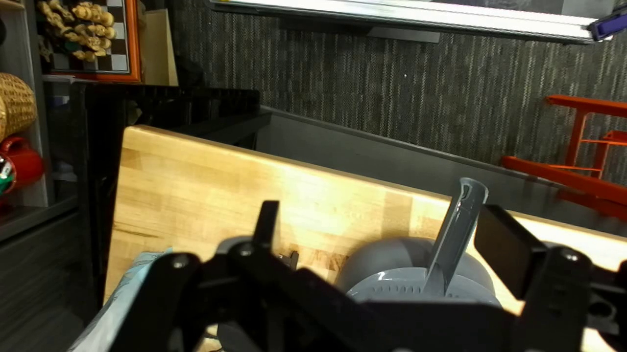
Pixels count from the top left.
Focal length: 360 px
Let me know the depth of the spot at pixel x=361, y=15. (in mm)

~511 millimetres

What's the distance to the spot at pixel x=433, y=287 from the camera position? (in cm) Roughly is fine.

~42 centimetres

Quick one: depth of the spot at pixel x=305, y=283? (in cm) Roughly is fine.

~9 centimetres

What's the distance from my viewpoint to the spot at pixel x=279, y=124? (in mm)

~1380 millimetres

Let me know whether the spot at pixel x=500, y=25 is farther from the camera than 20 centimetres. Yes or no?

Yes

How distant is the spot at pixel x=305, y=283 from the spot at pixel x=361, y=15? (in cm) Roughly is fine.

~50 centimetres

